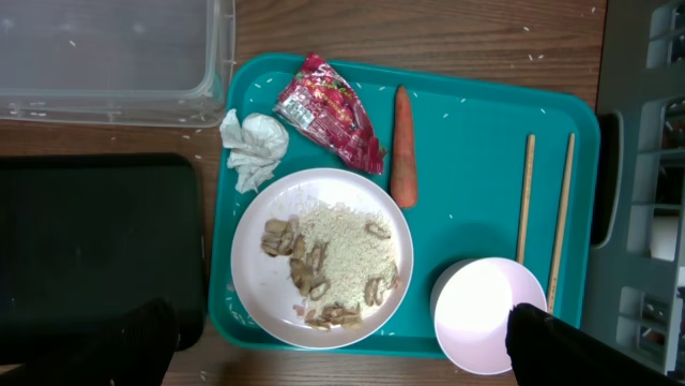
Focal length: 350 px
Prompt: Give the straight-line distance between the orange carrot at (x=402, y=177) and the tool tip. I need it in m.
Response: I'd put it at 0.273 m.

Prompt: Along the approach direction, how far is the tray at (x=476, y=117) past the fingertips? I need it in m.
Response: Approx. 0.317 m.

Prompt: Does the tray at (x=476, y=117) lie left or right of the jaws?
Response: Easy: right.

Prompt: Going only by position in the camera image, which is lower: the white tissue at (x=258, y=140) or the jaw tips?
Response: In the camera image, the jaw tips appear lower than the white tissue at (x=258, y=140).

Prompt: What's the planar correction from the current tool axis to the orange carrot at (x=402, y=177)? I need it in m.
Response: It's 0.061 m right and 0.069 m down in the gripper's frame.

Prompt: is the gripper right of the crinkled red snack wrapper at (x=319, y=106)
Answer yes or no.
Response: yes

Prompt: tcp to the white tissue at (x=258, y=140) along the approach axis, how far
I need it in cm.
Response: Approximately 25.0 cm.

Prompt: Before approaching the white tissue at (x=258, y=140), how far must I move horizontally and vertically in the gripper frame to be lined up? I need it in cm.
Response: In the tool frame, pointing the fingers straight at the white tissue at (x=258, y=140) calls for a shift of 8.1 cm left and 2.8 cm down.

